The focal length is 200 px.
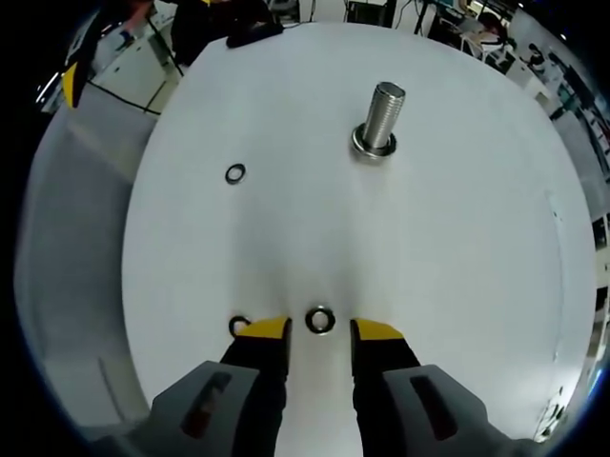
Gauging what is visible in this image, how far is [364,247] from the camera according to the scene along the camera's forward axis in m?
0.133

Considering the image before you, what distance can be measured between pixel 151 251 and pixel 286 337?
0.467 ft

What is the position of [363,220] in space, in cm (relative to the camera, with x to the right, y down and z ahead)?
(3.6, -0.9, 13.8)

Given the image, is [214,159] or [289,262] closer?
[289,262]

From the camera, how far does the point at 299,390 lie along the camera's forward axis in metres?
0.109

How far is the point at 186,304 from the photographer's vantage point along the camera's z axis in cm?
12.6

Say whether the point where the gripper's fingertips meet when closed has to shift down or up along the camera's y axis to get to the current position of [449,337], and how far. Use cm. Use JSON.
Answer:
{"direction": "down", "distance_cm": 1.8}

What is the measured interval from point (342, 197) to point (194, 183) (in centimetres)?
12.4

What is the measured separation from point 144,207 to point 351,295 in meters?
0.202

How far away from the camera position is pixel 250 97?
6.90 inches

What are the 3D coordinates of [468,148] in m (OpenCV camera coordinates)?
(0.169, -0.093, 0.155)

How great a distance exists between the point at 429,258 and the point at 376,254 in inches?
1.68

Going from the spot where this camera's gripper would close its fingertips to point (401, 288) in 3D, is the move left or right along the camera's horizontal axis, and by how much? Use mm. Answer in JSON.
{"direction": "right", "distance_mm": 58}

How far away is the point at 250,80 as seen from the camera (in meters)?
0.185

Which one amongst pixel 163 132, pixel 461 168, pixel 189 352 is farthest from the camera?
pixel 163 132

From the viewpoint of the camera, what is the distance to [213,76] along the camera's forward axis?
196 millimetres

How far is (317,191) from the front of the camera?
0.144 meters

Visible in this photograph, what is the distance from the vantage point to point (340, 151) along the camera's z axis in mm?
153

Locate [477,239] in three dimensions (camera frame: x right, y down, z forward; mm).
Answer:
(142, 5, 131)

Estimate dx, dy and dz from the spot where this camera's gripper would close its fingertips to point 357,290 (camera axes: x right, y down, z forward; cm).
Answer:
(2.6, -2.4, 0.1)

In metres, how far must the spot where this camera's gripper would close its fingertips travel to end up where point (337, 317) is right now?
0.015

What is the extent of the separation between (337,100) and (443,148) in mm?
115

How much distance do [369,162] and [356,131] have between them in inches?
1.04

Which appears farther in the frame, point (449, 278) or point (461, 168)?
point (461, 168)

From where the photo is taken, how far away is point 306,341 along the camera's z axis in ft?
0.391

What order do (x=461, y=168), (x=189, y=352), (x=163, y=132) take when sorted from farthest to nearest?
(x=163, y=132) > (x=461, y=168) > (x=189, y=352)
